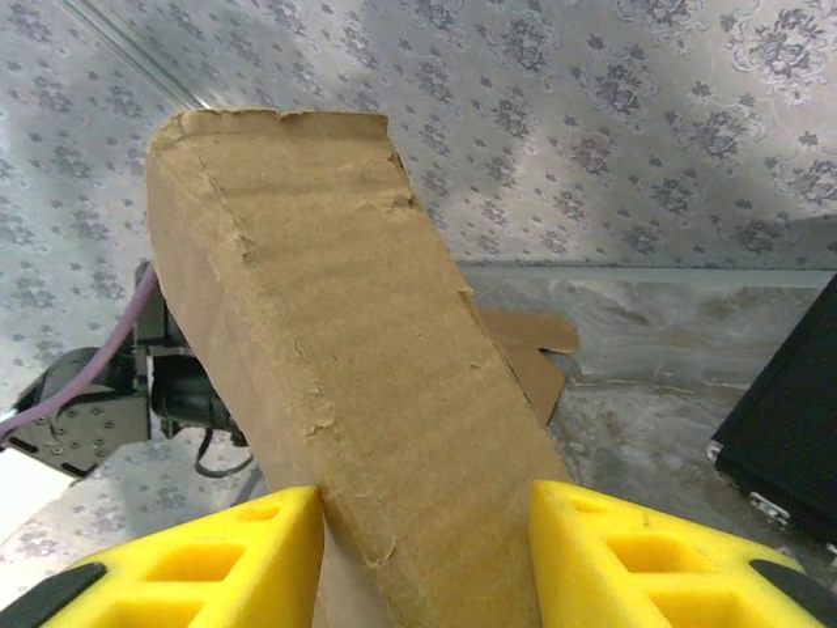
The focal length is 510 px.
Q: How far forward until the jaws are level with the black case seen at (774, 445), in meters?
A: 0.209 m.
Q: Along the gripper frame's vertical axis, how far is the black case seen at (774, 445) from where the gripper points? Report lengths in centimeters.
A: Down 16.1 cm.
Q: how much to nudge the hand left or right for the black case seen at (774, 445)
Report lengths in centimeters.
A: Right 24.7 cm.
